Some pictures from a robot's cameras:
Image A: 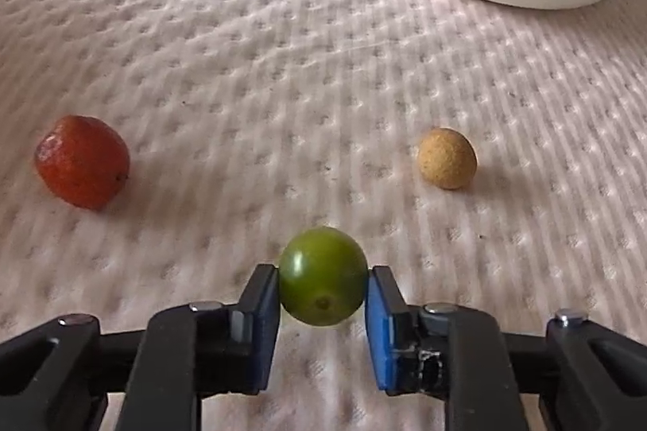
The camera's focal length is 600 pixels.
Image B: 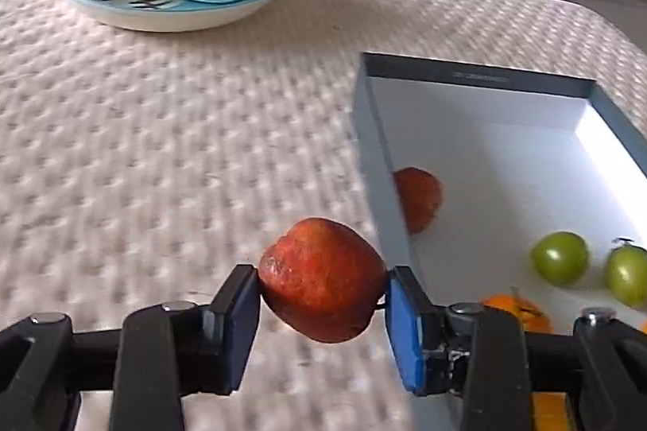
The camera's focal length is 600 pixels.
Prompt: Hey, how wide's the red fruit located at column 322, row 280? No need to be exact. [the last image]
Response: 30 millimeters

